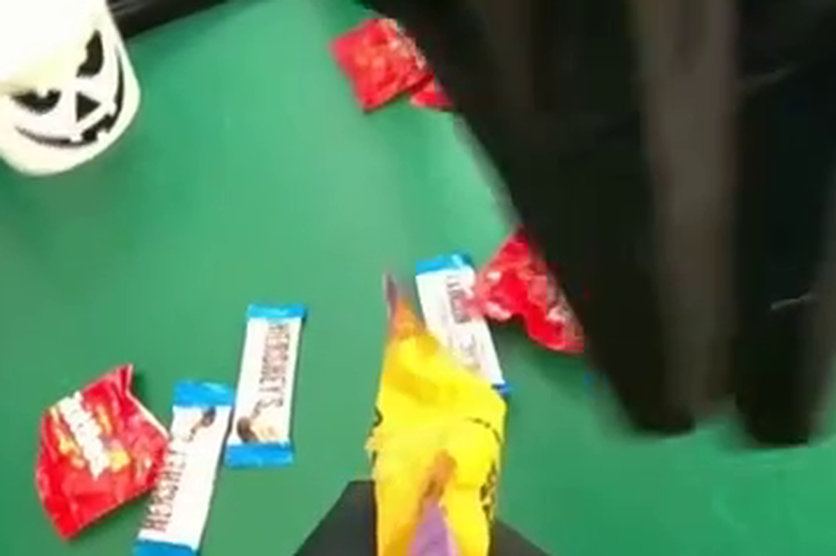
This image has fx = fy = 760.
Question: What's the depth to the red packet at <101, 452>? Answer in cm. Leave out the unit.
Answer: 39.0

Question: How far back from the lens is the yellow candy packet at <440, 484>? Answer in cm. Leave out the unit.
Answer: 8.2

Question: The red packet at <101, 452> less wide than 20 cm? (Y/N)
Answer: Y

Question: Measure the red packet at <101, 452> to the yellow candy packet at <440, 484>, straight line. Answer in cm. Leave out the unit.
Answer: 33.6

